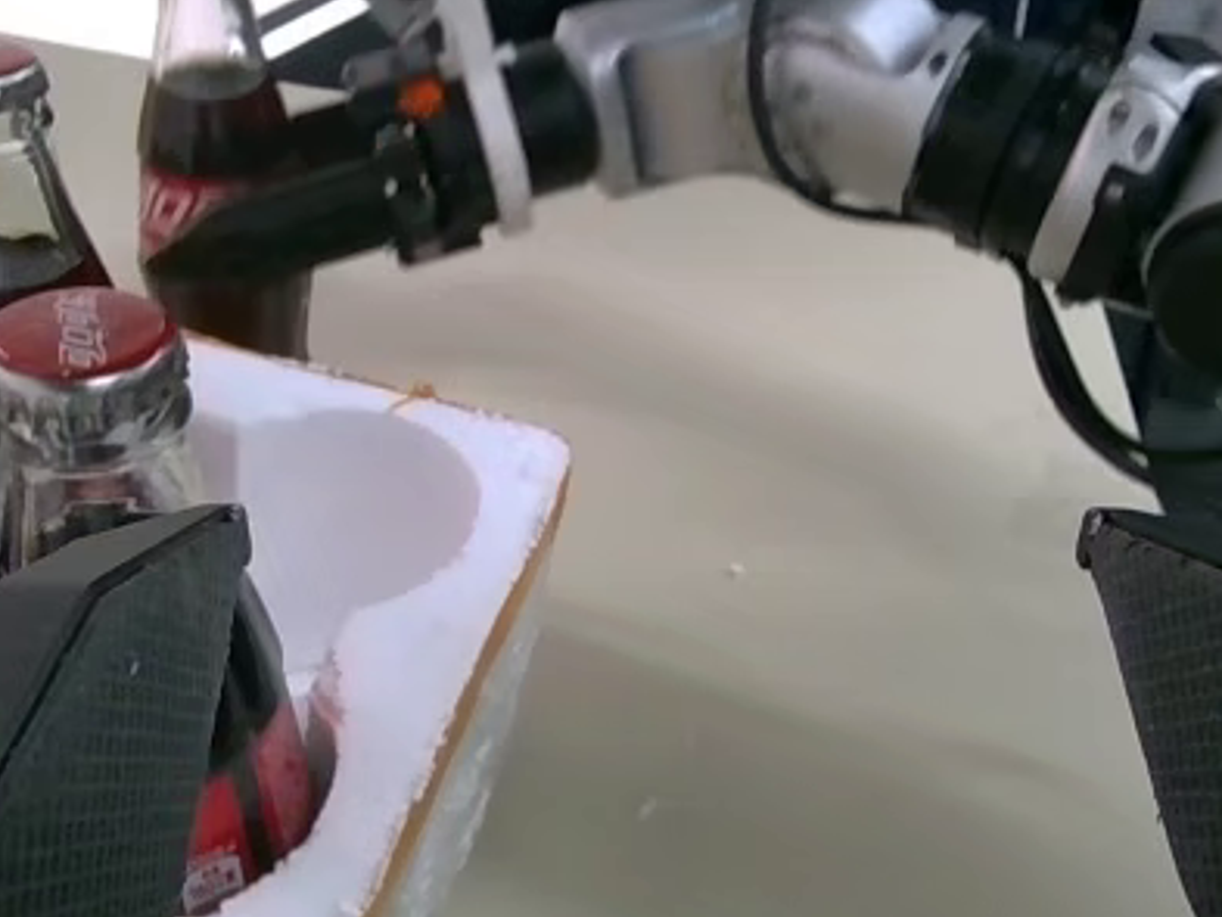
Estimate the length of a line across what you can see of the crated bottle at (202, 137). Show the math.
True size: about 4.5 cm
Endpoints: (140, 146), (285, 127)
Size in pixels = sqrt((285 - 140)^2 + (146 - 127)^2) = 146 px
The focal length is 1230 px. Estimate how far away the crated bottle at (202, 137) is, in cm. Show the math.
Distance from the camera = focal length * true size / size in pixels = 1230 * 4.5 / 146 = 37.9 cm
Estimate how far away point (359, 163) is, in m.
0.366
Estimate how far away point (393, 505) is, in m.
0.290
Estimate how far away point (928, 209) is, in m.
0.348
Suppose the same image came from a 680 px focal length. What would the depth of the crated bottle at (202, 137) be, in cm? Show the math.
Distance from the camera = focal length * true size / size in pixels = 680 * 4.5 / 146 = 21.0 cm
